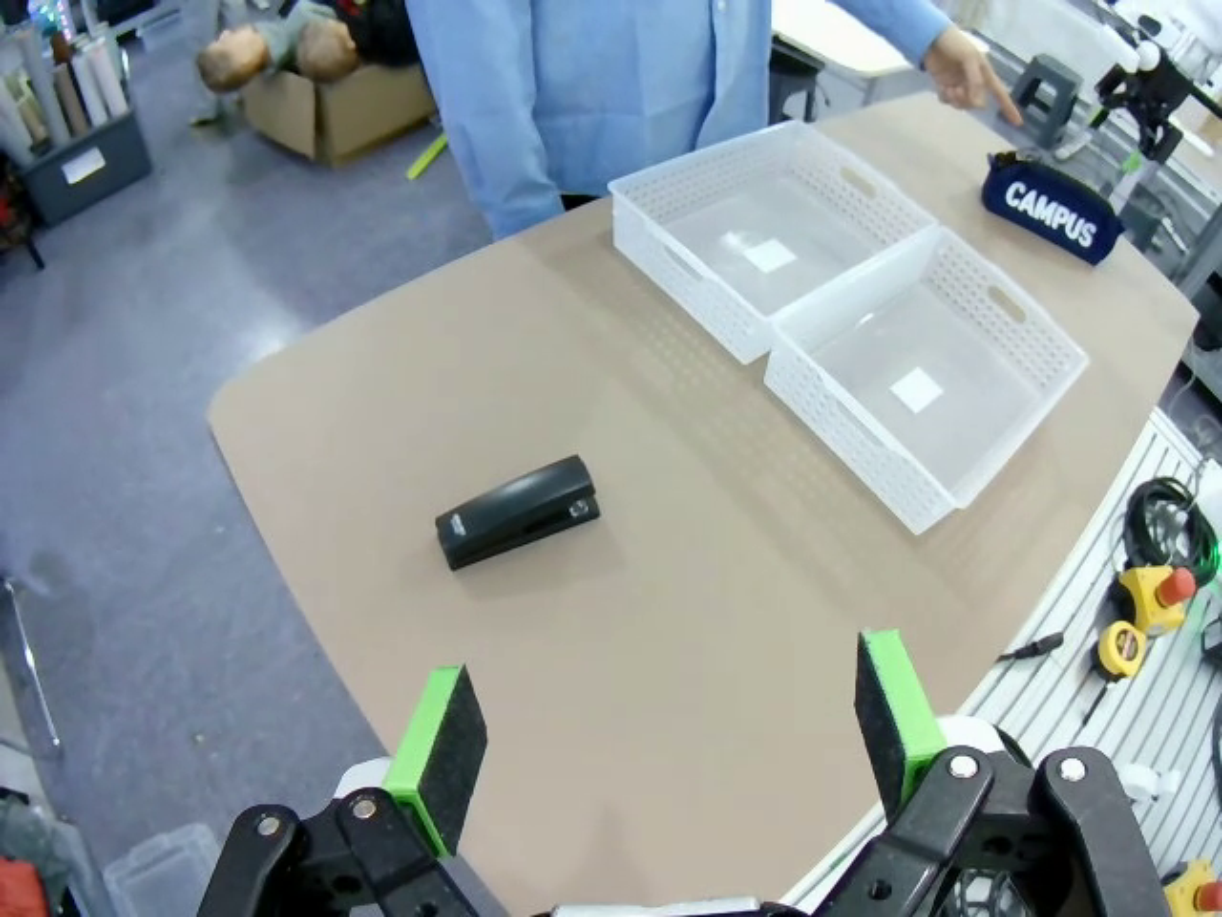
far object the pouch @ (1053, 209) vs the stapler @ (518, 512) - The pouch.
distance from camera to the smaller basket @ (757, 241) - 71cm.
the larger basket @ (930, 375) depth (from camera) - 64cm.
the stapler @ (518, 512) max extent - 11cm.
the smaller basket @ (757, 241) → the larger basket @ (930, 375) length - 23cm.
